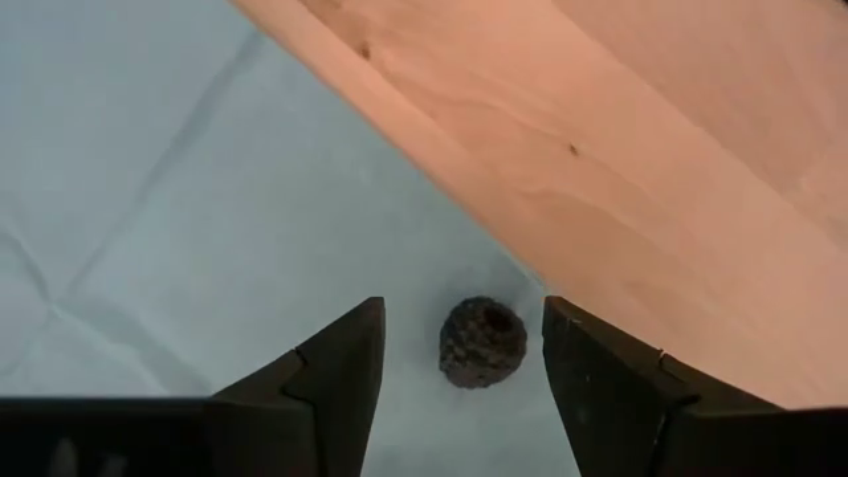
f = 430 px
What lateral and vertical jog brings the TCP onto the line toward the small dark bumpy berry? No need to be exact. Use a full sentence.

To point right at the small dark bumpy berry, I need to shift 4mm to the right and 8mm down.

